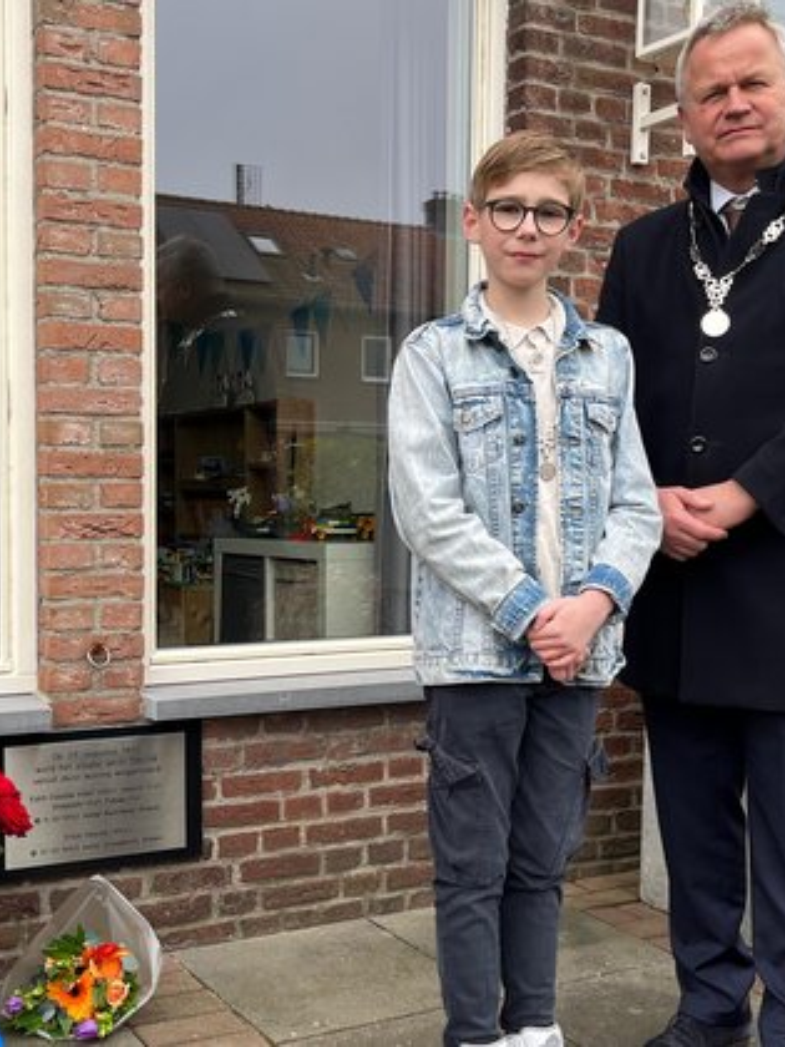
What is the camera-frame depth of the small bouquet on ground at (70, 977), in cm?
284.0
